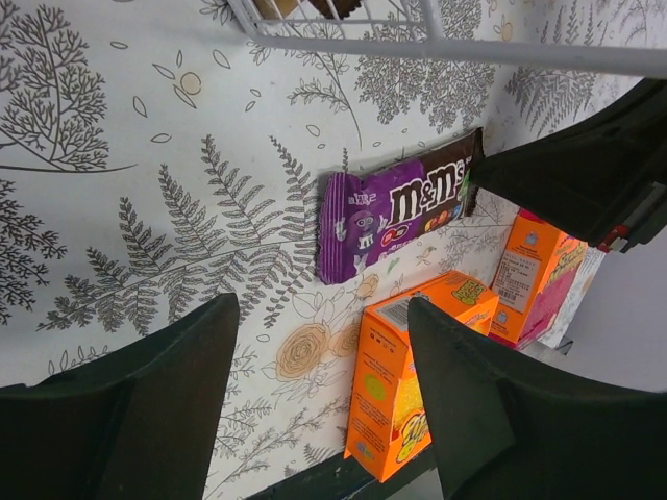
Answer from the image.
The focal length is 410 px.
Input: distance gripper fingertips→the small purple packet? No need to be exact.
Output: 7 cm
